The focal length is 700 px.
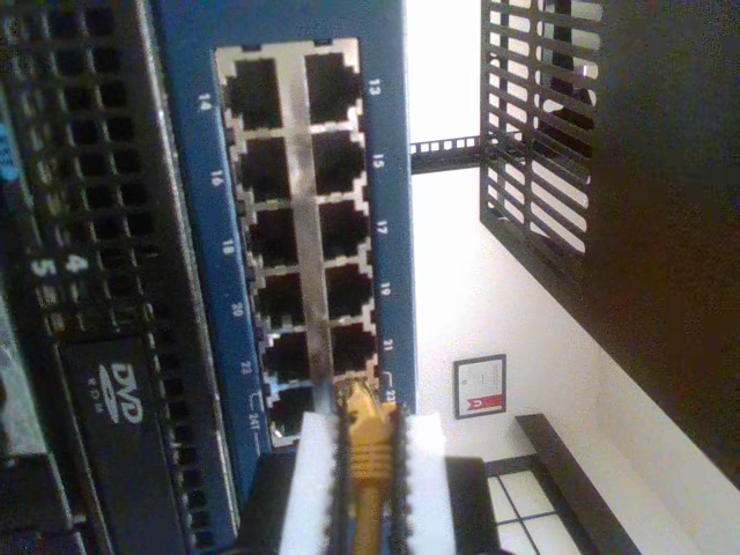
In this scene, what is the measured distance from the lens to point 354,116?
0.133m

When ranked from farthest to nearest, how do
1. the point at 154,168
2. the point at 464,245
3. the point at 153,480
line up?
the point at 464,245
the point at 153,480
the point at 154,168

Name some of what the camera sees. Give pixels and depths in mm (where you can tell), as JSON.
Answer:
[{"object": "blue network switch", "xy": [394, 172], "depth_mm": 139}, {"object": "cable", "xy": [364, 445]}]

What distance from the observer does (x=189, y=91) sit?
0.123m

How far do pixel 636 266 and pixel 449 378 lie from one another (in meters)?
3.954

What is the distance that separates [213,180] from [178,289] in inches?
0.83

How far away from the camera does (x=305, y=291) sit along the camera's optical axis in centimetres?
14.5

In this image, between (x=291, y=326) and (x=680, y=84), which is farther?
(x=680, y=84)

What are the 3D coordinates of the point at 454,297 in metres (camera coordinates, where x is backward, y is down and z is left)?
(-3.944, 0.128, -0.429)

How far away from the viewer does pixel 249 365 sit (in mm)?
148

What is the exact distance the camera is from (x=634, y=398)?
4134 mm

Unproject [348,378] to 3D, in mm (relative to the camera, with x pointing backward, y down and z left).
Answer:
(-157, 23, 7)

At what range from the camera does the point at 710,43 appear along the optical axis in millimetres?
278

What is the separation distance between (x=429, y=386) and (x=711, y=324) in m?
4.014

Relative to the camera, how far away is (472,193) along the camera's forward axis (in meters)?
3.638

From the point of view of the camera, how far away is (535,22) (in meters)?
0.446

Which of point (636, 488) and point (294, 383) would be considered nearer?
point (294, 383)

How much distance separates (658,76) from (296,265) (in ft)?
0.789
